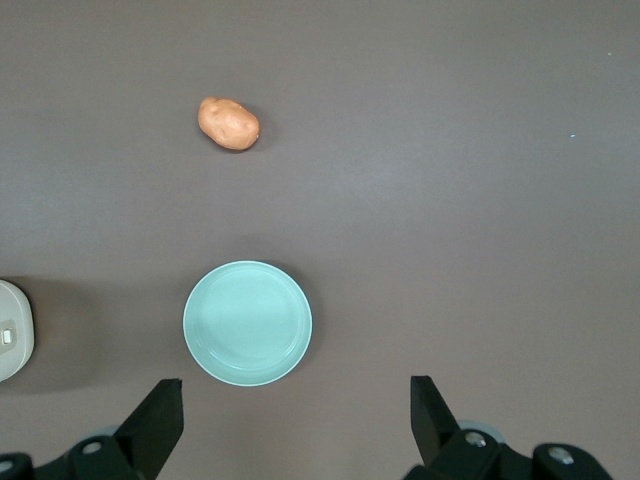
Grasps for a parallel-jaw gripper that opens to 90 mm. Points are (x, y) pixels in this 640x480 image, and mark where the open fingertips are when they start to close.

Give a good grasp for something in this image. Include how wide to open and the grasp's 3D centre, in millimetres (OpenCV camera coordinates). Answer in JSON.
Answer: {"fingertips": [[215, 150], [243, 101]], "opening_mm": 85, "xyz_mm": [-142, -171, 573]}

